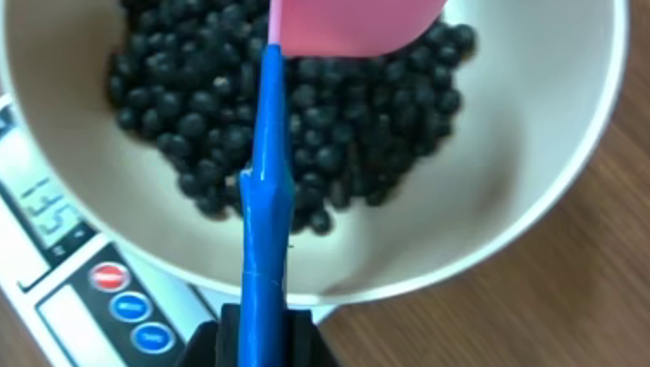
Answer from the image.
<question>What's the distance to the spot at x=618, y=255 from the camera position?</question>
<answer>Its depth is about 0.245 m.</answer>
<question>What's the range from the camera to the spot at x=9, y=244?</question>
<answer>I'd say 0.212 m.</answer>
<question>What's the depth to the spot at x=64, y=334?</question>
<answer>I'd say 0.208 m.</answer>
